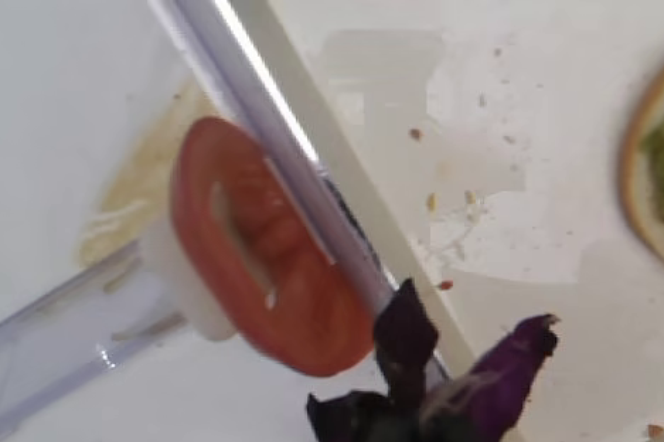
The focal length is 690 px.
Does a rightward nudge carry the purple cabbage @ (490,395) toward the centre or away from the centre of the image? away from the centre
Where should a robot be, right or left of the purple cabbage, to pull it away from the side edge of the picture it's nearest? left
